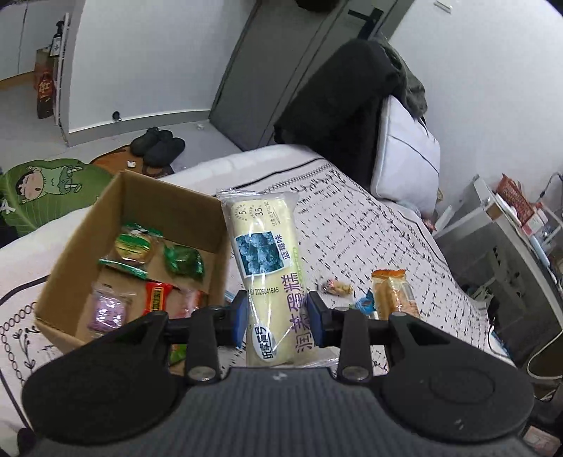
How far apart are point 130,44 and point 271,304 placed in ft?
4.134

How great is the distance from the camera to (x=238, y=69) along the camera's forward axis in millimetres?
1277

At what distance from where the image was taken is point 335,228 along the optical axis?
49.0cm

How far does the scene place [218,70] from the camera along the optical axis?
1273 mm

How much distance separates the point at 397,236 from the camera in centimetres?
56.5

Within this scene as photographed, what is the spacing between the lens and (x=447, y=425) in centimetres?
3.5

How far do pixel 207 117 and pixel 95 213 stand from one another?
4.920 feet

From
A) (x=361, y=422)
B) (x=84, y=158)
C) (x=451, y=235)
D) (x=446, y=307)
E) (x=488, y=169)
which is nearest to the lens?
(x=361, y=422)

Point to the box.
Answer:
[169, 207]

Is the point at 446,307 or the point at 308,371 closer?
the point at 308,371

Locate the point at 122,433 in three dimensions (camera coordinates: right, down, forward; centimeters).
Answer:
(-3.2, 4.0, 3.4)

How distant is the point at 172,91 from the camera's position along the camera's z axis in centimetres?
116.4

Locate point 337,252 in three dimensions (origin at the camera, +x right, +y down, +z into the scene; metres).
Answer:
(0.102, 0.031, 0.446)

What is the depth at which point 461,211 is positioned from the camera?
84.7cm

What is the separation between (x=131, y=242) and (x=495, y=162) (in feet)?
3.668

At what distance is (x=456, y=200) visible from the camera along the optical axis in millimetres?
859

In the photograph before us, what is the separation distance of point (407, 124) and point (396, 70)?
0.161 metres

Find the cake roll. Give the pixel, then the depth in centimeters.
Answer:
(267, 267), 14.1 centimeters

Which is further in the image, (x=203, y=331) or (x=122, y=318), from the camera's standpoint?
(x=122, y=318)
